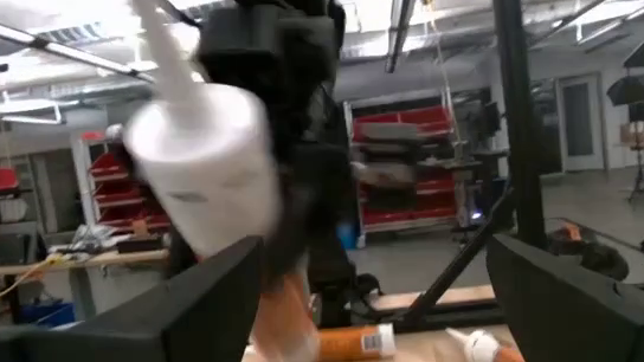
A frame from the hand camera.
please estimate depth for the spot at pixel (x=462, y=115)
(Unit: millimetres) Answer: Roughly 4507 mm from the viewpoint.
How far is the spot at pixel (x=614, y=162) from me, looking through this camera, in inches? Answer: About 179.0 in.
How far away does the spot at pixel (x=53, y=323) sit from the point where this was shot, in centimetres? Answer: I'd estimate 272.8 cm.
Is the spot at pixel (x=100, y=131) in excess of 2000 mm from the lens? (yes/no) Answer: yes
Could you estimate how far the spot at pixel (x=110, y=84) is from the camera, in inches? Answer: The camera is 195.5 in from the spot at pixel (x=110, y=84).
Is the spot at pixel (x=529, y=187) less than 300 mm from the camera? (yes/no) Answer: no
